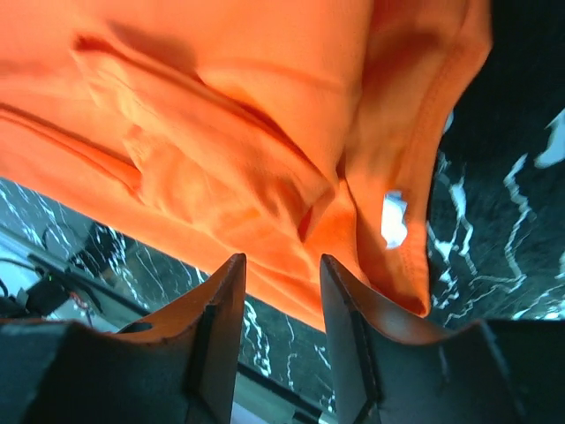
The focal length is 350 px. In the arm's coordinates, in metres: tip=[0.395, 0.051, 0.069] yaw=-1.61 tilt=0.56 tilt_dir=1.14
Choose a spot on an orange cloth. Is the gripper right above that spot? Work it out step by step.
Orange cloth: at (214, 128)
Spot straight below the gripper: (318, 215)
Offset right in the image ~ -0.054 m
Offset up in the image ~ 0.038 m
Image right, in the arm's axes = (cos(yaw), sin(yaw)) = (cos(-1.61), sin(-1.61)) = (-0.039, -0.999)
Image up, in the arm's axes = (-sin(yaw), cos(yaw)) = (0.999, -0.039)
Move = offset right * image right + offset up * image up = -0.054 * (-0.039, -0.999) + 0.038 * (0.999, -0.039) = (0.040, 0.052) m
New position = tip + move = (0.395, 0.051) + (0.040, 0.052) = (0.435, 0.103) m
Distance to move = sqrt(0.040**2 + 0.052**2) = 0.066 m
Lined up (within 0.02 m)? 0.066 >= 0.02, so no
